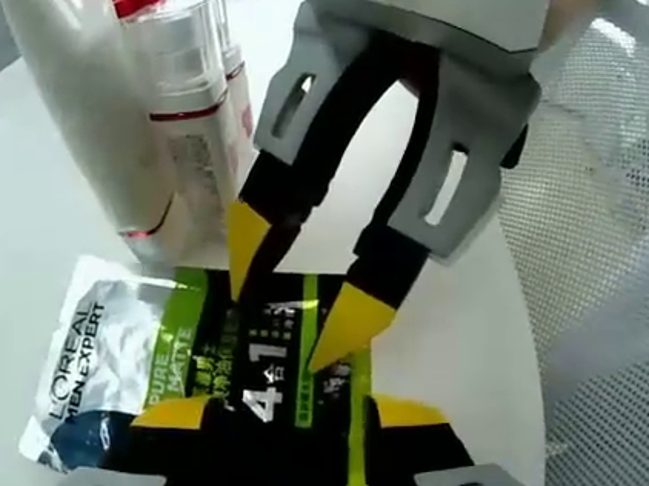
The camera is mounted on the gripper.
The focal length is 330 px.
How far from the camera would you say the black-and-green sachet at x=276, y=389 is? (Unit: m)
Measured from the camera, the black-and-green sachet at x=276, y=389 is 0.122 m away.
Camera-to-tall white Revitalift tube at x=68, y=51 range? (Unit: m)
In camera coordinates, the tall white Revitalift tube at x=68, y=51 has a depth of 0.060 m.
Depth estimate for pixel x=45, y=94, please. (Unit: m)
Pixel x=45, y=94 has a depth from the camera of 0.067 m.
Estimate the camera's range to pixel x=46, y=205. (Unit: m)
The distance from the camera to pixel x=46, y=205 is 0.185 m.
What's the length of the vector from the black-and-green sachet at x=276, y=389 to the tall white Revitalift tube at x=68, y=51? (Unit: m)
In the real scene, the black-and-green sachet at x=276, y=389 and the tall white Revitalift tube at x=68, y=51 are separated by 0.143 m, point to point.
